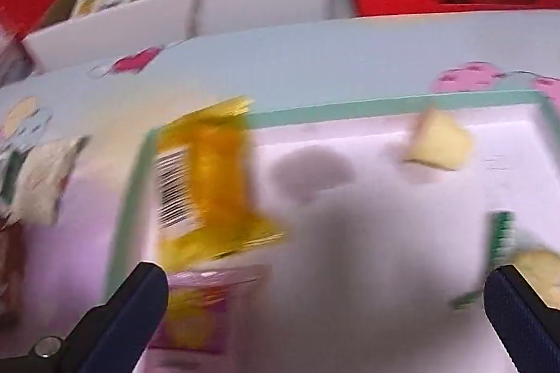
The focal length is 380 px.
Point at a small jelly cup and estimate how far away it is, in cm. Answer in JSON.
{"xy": [438, 142], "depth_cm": 22.6}
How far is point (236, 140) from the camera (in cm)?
23.7
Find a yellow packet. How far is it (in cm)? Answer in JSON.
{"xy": [205, 182], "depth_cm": 20.2}
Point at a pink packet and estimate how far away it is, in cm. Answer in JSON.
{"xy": [192, 350], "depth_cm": 15.2}
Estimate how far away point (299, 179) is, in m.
0.253
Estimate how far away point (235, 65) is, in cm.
34.2
